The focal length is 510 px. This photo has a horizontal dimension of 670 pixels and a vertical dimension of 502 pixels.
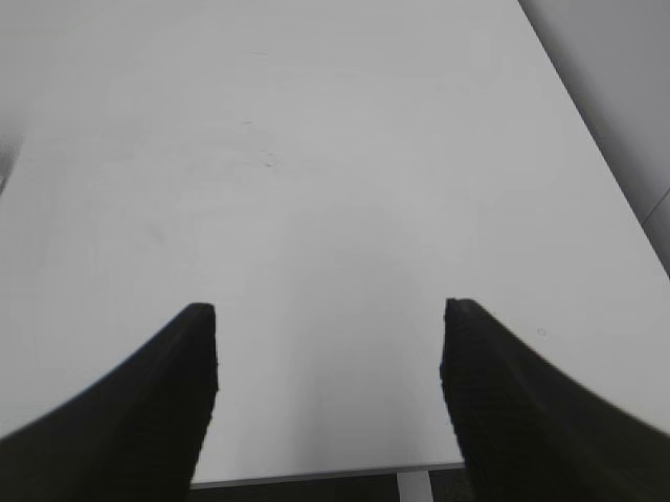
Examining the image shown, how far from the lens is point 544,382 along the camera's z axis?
0.273 ft

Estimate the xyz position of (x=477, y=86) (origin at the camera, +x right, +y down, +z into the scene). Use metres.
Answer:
(0.152, -0.158, 0.558)

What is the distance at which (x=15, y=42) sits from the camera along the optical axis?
579mm

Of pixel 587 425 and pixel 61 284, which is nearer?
pixel 587 425

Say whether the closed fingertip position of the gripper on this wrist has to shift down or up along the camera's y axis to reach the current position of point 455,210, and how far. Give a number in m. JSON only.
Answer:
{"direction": "up", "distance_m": 0.044}

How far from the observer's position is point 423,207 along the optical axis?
454mm

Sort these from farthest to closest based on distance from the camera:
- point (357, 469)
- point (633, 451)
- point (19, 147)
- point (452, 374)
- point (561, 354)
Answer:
point (19, 147) > point (561, 354) > point (357, 469) > point (452, 374) > point (633, 451)

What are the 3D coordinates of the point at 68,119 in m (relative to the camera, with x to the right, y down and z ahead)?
(-0.263, -0.110, 0.507)

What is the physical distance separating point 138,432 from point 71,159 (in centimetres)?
46.5

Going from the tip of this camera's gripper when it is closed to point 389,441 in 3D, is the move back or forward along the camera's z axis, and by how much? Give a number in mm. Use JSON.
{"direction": "forward", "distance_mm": 214}

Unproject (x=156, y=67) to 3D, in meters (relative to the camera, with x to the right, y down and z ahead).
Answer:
(-0.196, -0.178, 0.561)

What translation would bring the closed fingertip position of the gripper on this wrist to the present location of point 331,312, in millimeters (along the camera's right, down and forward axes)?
(-4, 36, 269)

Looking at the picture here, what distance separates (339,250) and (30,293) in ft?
0.78

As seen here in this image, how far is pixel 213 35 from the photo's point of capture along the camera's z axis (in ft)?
1.97

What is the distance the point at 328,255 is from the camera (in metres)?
0.42

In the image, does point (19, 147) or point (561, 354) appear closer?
point (561, 354)

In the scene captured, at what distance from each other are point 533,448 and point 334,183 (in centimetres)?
40.2

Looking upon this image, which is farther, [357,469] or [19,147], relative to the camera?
[19,147]

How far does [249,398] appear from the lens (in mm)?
349

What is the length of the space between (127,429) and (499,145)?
0.48 meters

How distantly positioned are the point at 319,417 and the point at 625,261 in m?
0.28

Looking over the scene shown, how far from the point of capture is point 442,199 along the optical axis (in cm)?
46.1

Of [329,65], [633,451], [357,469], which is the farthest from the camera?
[329,65]

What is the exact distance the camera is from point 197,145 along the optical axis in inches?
19.32

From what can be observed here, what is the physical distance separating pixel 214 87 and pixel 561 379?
519mm

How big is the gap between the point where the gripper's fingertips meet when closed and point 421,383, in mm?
258

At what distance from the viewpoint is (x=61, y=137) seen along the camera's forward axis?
1.615 feet
